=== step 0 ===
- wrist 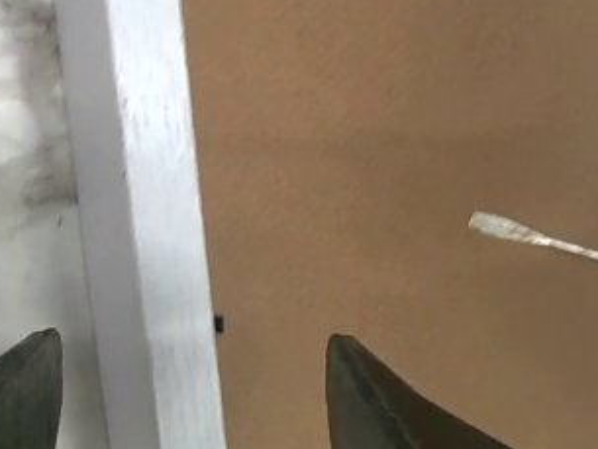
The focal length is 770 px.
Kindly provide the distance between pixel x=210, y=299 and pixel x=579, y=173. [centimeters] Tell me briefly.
Roughly 16.3 cm in a straight line.

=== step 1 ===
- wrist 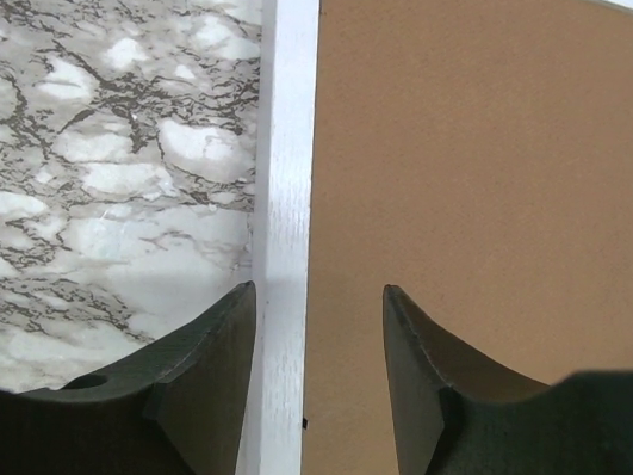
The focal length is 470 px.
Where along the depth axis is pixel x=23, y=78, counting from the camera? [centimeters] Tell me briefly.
I'd estimate 17.8 cm.

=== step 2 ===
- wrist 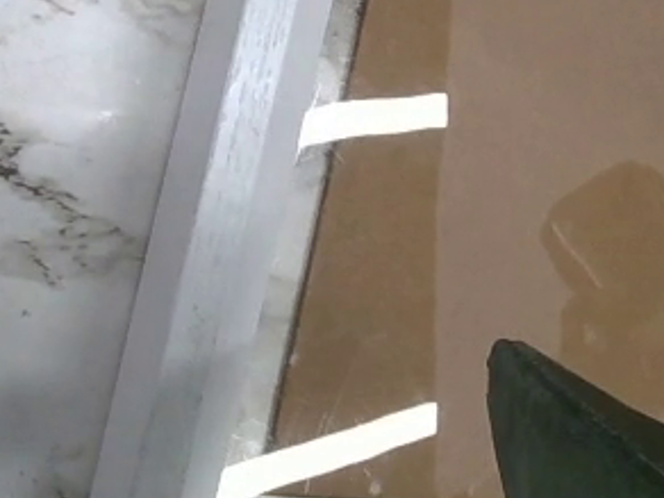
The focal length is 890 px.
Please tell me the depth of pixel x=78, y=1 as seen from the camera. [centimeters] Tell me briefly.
Around 18.0 cm.

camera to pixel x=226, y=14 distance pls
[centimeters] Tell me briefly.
It's roughly 18.9 cm from the lens.

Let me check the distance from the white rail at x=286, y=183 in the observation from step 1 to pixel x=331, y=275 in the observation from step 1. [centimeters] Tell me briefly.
Roughly 4.5 cm.

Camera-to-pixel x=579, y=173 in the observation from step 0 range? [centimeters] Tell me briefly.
It's roughly 28.3 cm from the lens.

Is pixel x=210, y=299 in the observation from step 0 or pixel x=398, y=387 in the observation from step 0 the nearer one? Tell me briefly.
Pixel x=398, y=387 in the observation from step 0, by the look of it.

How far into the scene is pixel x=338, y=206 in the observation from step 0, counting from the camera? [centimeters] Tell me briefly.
Approximately 20.8 cm.

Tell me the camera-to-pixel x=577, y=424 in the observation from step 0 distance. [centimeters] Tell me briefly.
It's about 29.2 cm away.

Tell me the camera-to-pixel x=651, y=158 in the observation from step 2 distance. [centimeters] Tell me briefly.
Somewhere near 25.7 cm.

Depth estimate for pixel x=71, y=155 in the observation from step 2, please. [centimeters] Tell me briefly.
It's 18.1 cm away.

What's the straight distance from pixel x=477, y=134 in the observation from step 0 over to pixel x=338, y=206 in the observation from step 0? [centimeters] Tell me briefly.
Roughly 6.2 cm.

